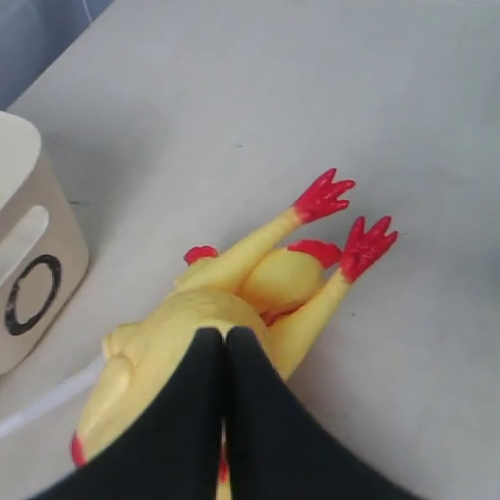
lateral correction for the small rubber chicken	right
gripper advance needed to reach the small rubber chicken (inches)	7.0
